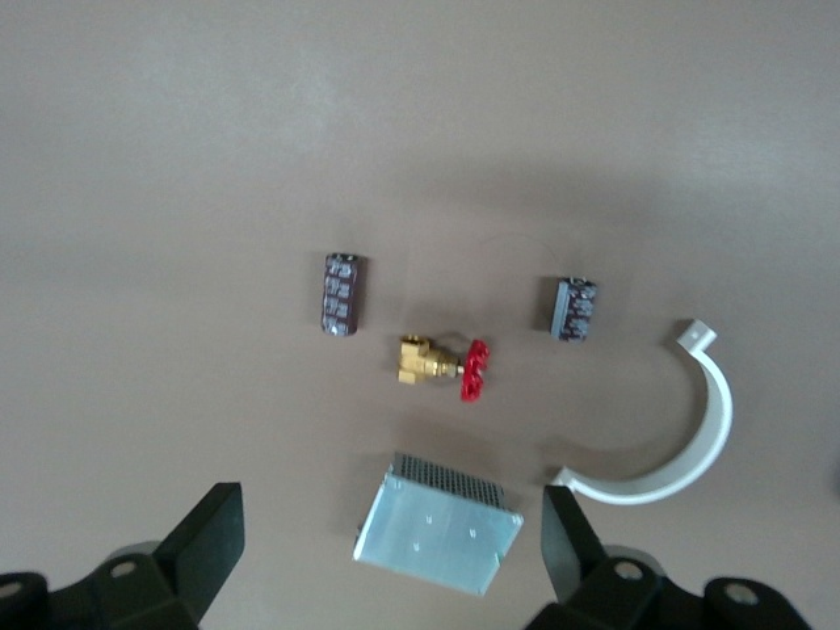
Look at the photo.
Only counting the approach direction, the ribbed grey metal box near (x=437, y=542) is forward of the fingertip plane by 11.0 inches.
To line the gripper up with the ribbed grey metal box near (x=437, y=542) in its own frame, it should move 0.9 inches to the right and 6.4 inches down.
